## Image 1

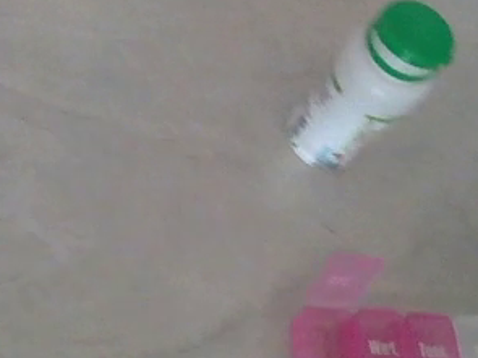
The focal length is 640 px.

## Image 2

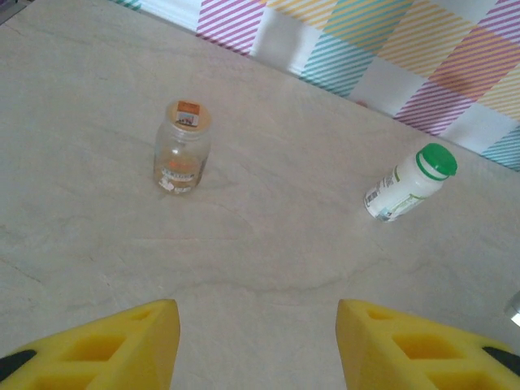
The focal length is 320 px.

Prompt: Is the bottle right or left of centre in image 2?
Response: right

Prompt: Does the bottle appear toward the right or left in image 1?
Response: right

